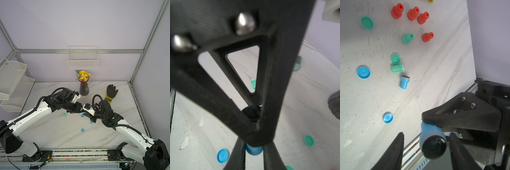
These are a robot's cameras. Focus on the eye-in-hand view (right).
From the lens, the point at (373, 16) is about 242 mm away.
Relative to the camera, the bare stamp at (430, 132) sits at a depth of 94 mm.
Comparing the point at (366, 114) with the point at (497, 68), the object at greater depth is the point at (497, 68).
Measured from the camera, the point at (440, 56) is 388 mm away.
The distance from the camera to the point at (454, 62) is 447 mm.
